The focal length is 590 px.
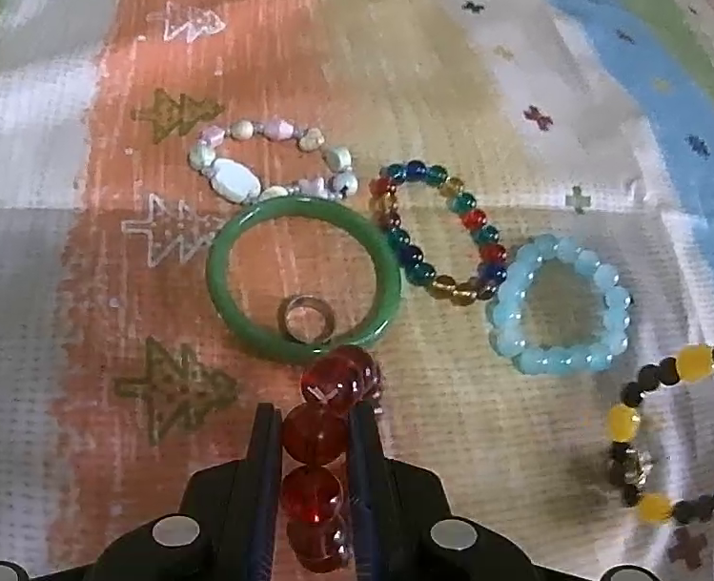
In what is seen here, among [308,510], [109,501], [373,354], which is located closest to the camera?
[308,510]

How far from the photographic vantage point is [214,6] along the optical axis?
29.8 cm

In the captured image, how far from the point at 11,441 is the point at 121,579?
0.12 m

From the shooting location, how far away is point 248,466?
9.5 cm

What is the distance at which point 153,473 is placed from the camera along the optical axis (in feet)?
0.55

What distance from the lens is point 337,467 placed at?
12.0 centimetres

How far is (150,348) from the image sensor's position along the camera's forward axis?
0.19 metres

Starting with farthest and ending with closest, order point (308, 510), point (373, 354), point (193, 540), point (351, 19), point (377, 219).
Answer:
point (351, 19) → point (377, 219) → point (373, 354) → point (308, 510) → point (193, 540)

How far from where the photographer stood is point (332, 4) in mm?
325

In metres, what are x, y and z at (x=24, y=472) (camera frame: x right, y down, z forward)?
(-0.101, 0.057, 0.153)

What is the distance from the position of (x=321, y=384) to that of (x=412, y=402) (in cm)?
8.6

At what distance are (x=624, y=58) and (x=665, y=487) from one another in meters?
0.31

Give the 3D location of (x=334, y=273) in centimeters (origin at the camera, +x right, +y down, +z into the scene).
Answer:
(-0.9, -0.7, 22.7)

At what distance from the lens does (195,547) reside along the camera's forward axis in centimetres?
7.3

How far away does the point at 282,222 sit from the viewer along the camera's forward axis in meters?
0.23

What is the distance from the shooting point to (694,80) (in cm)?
40.4

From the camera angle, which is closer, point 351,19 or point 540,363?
point 540,363

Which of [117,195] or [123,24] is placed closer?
[117,195]

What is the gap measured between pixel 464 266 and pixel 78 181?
16.4cm

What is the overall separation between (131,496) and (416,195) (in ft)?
0.56

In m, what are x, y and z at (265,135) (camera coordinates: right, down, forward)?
(-0.040, -0.069, 0.252)

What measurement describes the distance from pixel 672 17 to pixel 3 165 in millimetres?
576

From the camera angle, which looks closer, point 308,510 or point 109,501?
point 308,510
